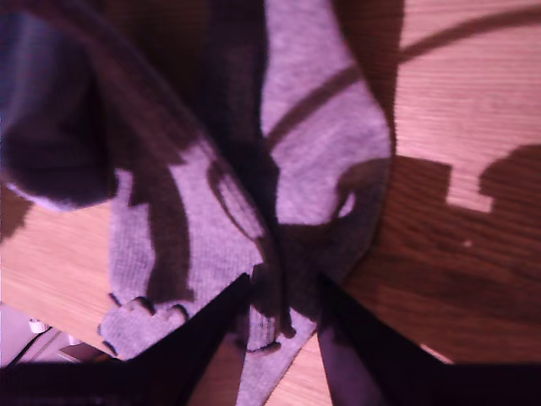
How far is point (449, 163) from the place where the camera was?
0.362 ft

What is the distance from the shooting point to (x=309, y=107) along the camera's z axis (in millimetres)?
120

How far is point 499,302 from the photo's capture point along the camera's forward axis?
11.3cm

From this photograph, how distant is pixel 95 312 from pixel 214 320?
5.70 inches

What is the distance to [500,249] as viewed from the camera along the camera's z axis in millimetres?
109

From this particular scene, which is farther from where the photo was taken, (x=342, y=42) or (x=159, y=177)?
(x=159, y=177)

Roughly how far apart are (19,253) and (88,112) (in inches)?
4.91

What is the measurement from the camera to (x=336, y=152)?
0.394 feet

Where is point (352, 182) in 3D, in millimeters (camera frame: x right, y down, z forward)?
(24, -7, 122)

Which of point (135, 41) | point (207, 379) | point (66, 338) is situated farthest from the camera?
point (66, 338)

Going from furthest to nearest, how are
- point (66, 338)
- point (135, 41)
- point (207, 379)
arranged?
point (66, 338) → point (135, 41) → point (207, 379)

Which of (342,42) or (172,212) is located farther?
(172,212)

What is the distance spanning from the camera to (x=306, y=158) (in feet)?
0.410

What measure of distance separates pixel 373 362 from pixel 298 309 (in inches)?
2.49

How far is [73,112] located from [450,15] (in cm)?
13.9

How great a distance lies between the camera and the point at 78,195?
152 mm

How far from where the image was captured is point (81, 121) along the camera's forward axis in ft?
0.525

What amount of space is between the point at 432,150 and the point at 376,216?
26 millimetres

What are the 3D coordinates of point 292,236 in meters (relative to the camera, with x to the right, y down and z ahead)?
(0.006, 0.011, 0.134)

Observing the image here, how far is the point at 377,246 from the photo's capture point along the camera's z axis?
0.126m

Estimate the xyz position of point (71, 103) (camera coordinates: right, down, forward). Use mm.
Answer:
(-81, -40, 152)

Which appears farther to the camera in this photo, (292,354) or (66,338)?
(66,338)

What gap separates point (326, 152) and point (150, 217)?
8.0cm
